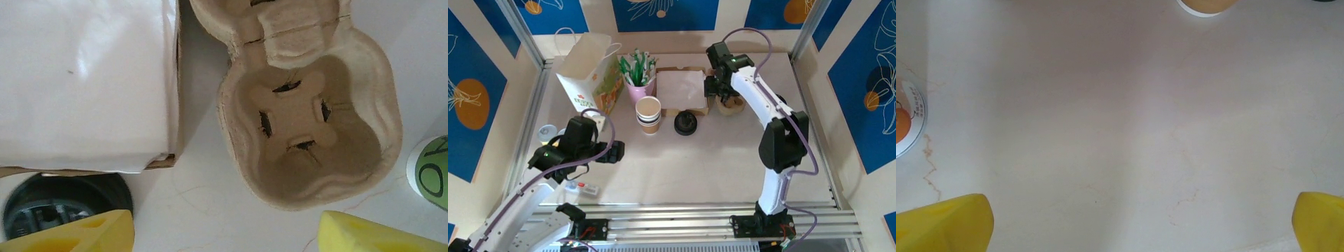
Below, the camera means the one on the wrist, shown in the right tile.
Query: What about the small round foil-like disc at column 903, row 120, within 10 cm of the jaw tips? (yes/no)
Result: No
